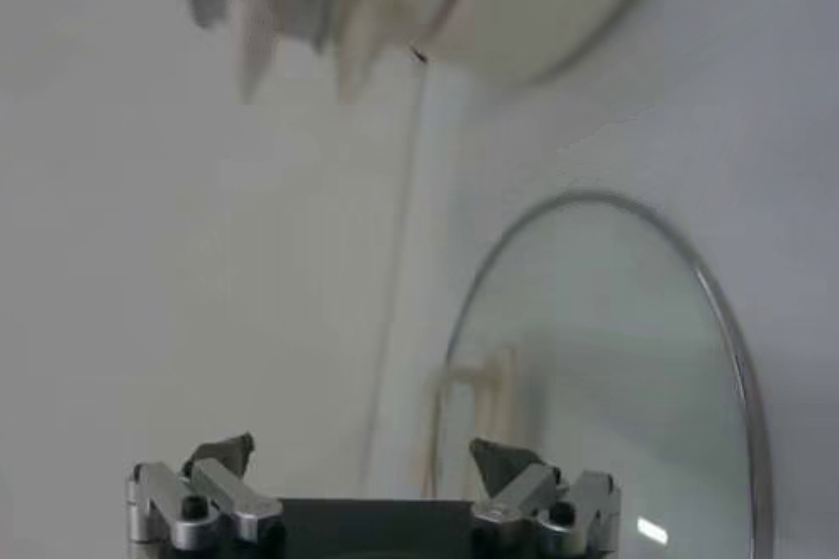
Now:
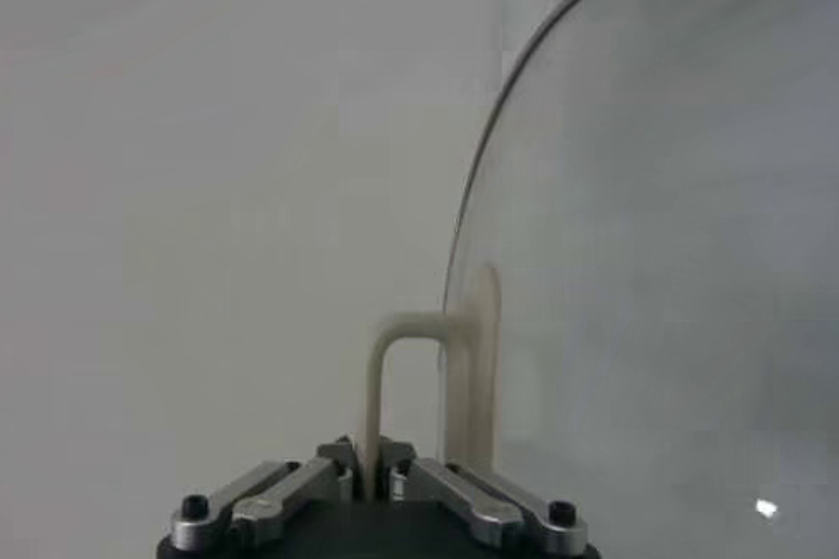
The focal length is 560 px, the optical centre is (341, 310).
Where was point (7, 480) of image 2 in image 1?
out of view
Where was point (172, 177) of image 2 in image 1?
[101, 223]
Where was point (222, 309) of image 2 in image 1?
[137, 346]
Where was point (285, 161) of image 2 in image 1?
[206, 220]
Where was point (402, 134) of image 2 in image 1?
[310, 207]
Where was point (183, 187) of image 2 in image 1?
[111, 233]
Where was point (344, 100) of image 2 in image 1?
[262, 173]
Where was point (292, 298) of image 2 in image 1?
[202, 341]
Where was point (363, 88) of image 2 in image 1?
[279, 165]
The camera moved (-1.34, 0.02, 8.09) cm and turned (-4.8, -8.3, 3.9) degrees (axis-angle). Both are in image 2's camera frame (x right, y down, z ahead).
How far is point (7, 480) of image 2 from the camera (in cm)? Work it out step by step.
In image 1: out of view, so can't triangulate
Estimated depth ≈ 60.2 cm
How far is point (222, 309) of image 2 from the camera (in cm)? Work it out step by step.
In image 1: (137, 346)
Lens distortion: small
Corrected for the turn = (137, 346) rotated by (4.8, 8.3, -3.9) degrees = (226, 309)
Parallax in x = 226 - 222 = 4 px, too small to triangulate
Estimated depth ≈ 57.3 cm
